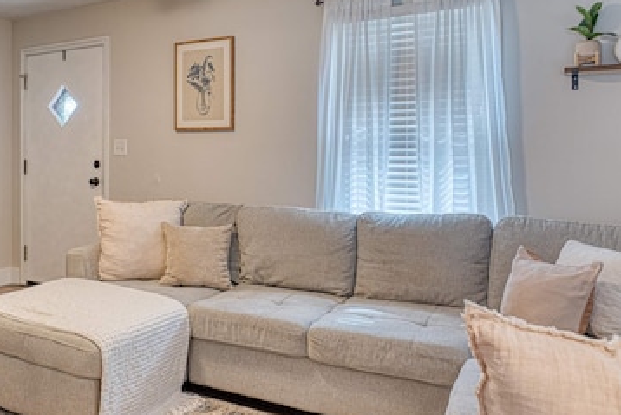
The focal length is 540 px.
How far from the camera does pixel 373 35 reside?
10.5 ft

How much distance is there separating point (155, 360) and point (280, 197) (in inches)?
58.5

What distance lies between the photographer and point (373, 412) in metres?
2.47

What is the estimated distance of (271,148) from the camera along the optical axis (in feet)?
11.7

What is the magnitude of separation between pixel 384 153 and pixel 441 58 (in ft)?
2.00

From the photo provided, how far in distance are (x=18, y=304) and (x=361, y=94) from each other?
219cm

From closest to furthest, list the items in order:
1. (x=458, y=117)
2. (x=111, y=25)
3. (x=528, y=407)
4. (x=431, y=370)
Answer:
(x=528, y=407), (x=431, y=370), (x=458, y=117), (x=111, y=25)

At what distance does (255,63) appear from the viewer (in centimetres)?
354

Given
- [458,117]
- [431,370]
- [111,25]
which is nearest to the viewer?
[431,370]

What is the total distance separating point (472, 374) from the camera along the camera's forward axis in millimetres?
2049

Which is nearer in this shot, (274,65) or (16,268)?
(274,65)

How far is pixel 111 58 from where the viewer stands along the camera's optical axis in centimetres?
398

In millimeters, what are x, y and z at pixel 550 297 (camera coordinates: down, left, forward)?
(321, -863, 2226)

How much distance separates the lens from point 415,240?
290 centimetres

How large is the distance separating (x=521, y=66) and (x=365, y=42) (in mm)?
829

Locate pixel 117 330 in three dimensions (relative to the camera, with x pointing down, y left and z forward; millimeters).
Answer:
(515, 811, 2195)

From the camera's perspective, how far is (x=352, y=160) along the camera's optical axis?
10.9 ft

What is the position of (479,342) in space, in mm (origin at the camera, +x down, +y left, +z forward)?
(222, -273, 994)

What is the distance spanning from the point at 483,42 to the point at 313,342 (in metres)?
1.80

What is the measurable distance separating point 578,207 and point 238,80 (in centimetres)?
208

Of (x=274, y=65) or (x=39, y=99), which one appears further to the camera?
(x=39, y=99)

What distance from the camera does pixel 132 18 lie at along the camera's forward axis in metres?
3.87

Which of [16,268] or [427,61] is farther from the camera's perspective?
[16,268]
